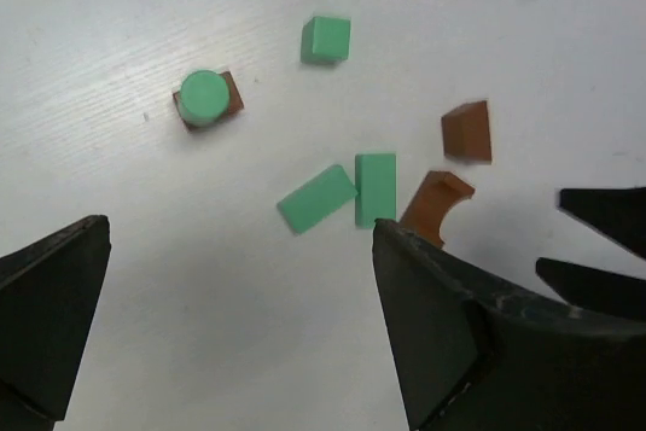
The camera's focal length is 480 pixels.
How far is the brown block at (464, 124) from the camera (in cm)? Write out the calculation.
Actual span ≈ 4.6 cm
Opposite edges: (463, 104), (468, 161)
Apparent span = √((468 - 463)² + (161 - 104)²) = 57 px
Distance = focal length · actual span / apparent span = 480 · 4.6 / 57 = 38.7 cm
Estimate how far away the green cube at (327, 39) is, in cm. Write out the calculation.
Actual span ≈ 3.6 cm
Opposite edges: (302, 38), (349, 41)
Apparent span = √((349 - 302)² + (41 - 38)²) = 47 px
Distance = focal length · actual span / apparent span = 480 · 3.6 / 47 = 36.8 cm
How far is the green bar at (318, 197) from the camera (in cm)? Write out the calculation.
Actual span ≈ 5.9 cm
Opposite edges: (287, 220), (348, 177)
Apparent span = √((348 - 287)² + (220 - 177)²) = 75 px
Distance = focal length · actual span / apparent span = 480 · 5.9 / 75 = 37.8 cm
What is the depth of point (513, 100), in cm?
41.2
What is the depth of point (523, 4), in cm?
40.9
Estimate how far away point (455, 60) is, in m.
0.40
